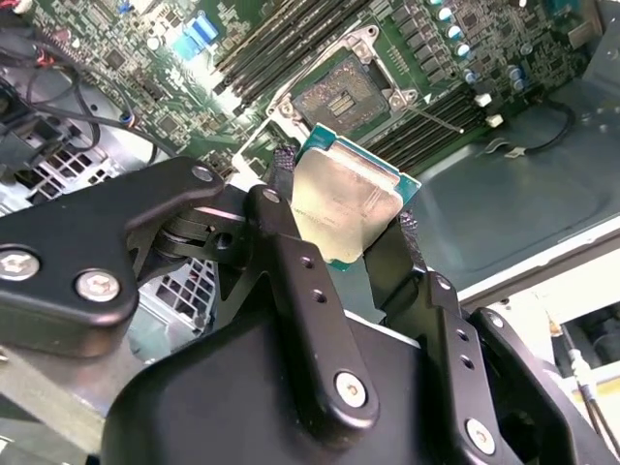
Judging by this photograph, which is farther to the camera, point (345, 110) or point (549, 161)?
point (345, 110)

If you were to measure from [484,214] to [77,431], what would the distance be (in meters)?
0.251

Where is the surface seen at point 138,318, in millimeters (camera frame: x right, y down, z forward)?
(-147, 75, 329)

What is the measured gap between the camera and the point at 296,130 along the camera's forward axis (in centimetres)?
30.5

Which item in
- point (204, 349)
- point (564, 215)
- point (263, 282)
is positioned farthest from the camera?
point (564, 215)

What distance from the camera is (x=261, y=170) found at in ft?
1.103

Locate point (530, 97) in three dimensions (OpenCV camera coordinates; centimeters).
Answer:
(17.0, -10.2, 29.2)

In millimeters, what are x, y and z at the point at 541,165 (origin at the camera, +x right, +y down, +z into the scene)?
(153, -43, 251)

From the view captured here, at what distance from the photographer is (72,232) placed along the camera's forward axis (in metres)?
0.067

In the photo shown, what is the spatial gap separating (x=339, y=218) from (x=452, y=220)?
0.152m

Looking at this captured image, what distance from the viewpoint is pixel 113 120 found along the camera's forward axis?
30.2 cm

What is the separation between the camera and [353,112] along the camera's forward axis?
0.988ft

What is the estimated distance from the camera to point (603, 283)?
42.9 centimetres

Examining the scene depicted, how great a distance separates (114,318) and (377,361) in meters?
0.052

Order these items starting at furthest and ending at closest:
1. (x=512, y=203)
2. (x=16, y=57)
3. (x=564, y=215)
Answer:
(x=16, y=57) > (x=512, y=203) > (x=564, y=215)

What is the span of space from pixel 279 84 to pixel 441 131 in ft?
0.437

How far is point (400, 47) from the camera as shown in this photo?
0.274m

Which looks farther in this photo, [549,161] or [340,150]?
[549,161]

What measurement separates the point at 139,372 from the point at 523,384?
8.8 cm

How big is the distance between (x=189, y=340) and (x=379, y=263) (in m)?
0.255

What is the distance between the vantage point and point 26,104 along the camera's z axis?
0.856 ft

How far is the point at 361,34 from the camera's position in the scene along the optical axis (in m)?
0.270

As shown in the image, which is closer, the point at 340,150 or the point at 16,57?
the point at 340,150
